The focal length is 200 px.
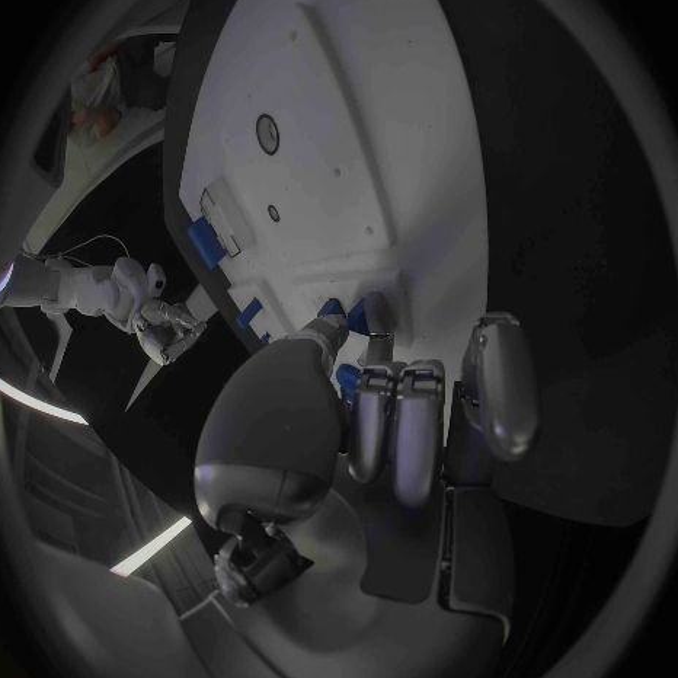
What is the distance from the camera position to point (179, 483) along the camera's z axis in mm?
1049

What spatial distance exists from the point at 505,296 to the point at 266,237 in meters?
0.197

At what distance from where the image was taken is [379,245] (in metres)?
0.104

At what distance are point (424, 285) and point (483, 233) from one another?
4.5 centimetres

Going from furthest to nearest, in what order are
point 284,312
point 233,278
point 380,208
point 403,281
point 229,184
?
point 233,278 > point 284,312 > point 229,184 > point 403,281 > point 380,208

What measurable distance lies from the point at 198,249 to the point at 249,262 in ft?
0.289

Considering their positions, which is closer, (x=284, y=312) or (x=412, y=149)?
(x=412, y=149)

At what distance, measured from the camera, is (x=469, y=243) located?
0.262 ft

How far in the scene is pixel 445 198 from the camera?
0.075m

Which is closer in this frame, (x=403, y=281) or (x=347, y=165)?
(x=347, y=165)

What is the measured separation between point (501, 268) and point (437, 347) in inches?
2.64

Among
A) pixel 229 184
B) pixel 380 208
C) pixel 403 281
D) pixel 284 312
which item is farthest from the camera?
pixel 284 312

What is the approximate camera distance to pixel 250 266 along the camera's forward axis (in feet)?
0.784

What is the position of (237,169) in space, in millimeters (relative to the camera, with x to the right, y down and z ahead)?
(-84, -112, 128)

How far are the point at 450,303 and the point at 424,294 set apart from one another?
1.7cm

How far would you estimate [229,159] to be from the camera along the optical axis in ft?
0.410

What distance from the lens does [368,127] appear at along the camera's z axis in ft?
0.240

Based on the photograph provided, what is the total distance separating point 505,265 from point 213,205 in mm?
242

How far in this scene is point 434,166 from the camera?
0.069 metres

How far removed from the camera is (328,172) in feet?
0.303

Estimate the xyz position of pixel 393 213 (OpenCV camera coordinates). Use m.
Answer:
(0.029, -0.054, 0.095)

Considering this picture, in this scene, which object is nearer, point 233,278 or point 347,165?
point 347,165

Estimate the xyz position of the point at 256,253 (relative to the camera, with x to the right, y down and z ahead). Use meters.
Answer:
(-0.095, -0.079, 0.209)
